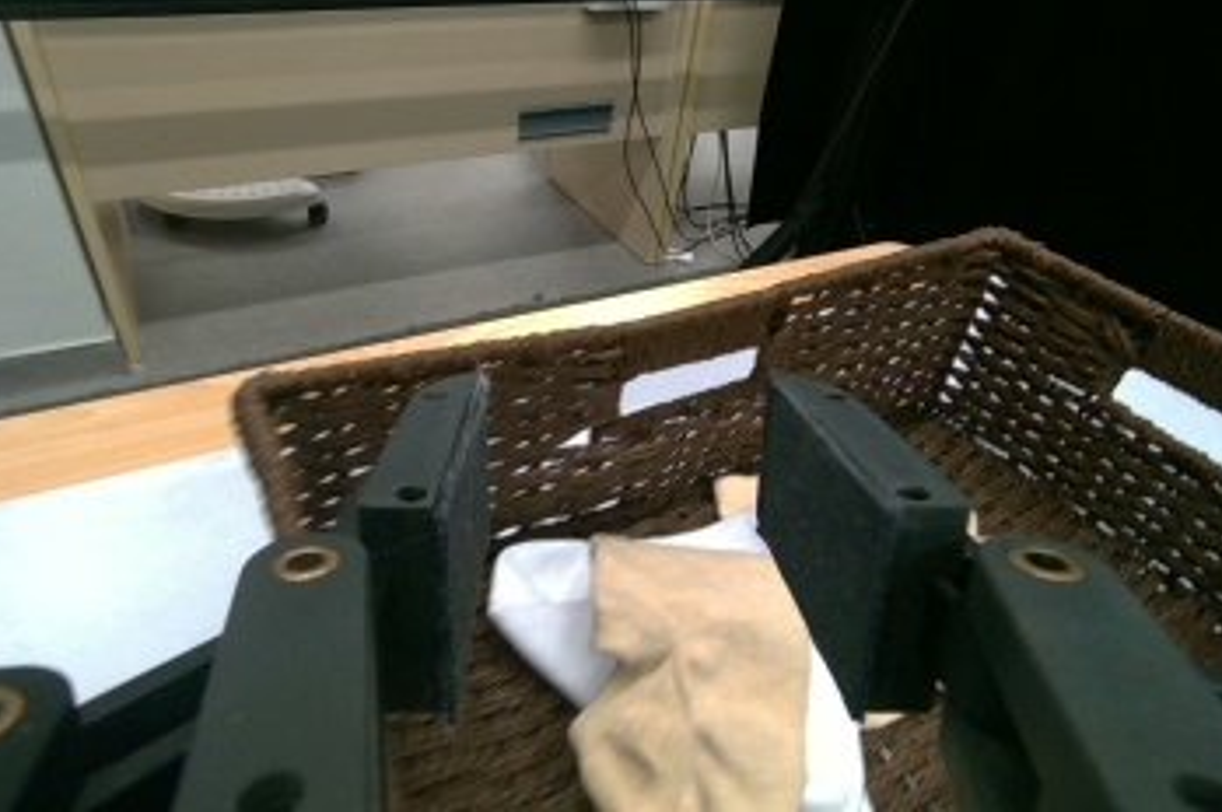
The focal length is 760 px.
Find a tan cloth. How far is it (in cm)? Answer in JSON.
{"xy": [688, 733], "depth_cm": 25.2}
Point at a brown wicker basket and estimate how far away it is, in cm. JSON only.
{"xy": [971, 330], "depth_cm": 41.4}
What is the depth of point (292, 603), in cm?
6.2
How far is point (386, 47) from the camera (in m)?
1.323
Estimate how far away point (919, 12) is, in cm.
133.2
